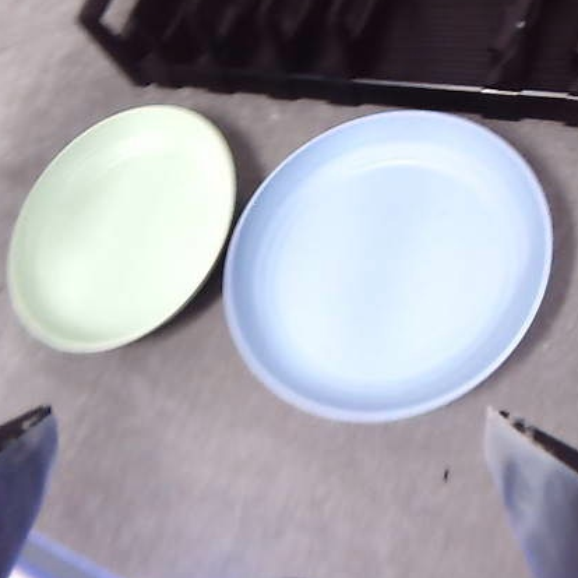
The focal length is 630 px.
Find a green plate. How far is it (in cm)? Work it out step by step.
Position in the image: (123, 226)
Edge pixels: (46, 344), (198, 115)
Span in pixels = sqrt((198 - 46)^2 + (344 - 115)^2) = 275 px
True span ≈ 20.3 cm
Distance from the camera = focal length * true span / span in pixels = 630 * 20.3 / 275 = 46.5 cm
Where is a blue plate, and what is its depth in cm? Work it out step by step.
Position in the image: (390, 263)
Edge pixels: (268, 388), (510, 145)
Span in pixels = sqrt((510 - 268)^2 + (388 - 145)^2) = 343 px
True span ≈ 20.4 cm
Distance from the camera = focal length * true span / span in pixels = 630 * 20.4 / 343 = 37.5 cm
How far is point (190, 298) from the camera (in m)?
0.43
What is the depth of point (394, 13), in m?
0.46
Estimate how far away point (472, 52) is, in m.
0.42
